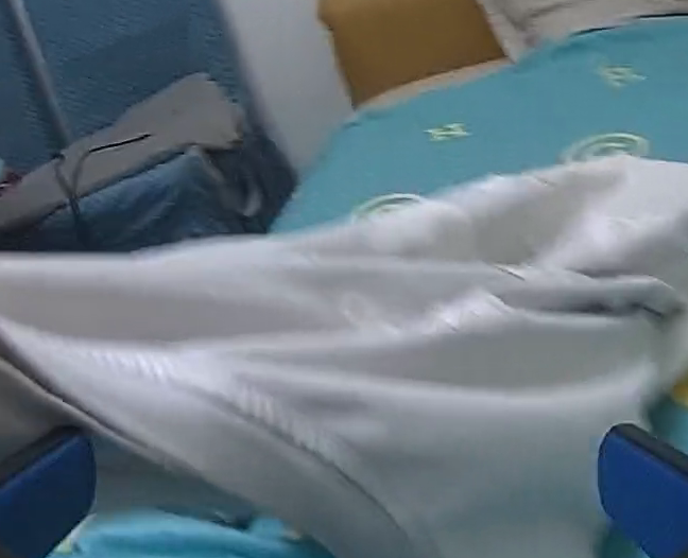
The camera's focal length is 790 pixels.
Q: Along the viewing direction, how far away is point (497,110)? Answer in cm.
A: Approximately 80.2 centimeters.
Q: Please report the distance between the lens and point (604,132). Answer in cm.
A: About 66.2 centimeters.
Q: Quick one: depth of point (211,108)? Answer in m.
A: 1.187 meters or so.
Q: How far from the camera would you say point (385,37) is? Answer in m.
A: It's about 1.105 meters away.
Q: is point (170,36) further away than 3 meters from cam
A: No.
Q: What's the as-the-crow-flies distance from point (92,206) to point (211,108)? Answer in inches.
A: Looks like 10.5 inches.
